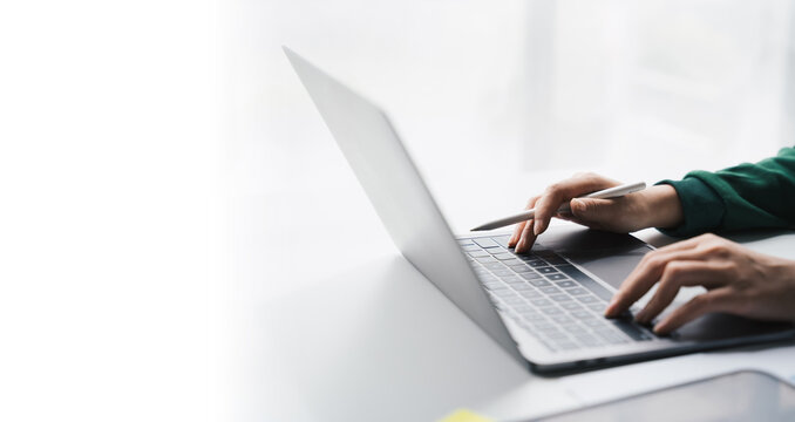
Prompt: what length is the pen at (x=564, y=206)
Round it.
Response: Approximately 6in.

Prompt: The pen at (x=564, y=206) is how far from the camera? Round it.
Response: Depth: 46in.

